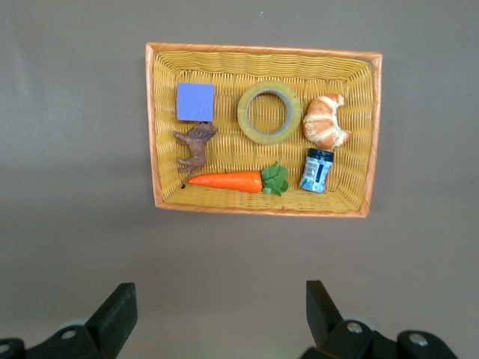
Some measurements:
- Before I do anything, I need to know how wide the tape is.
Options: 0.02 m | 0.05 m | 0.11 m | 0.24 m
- 0.11 m
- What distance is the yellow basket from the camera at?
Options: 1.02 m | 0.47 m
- 0.47 m
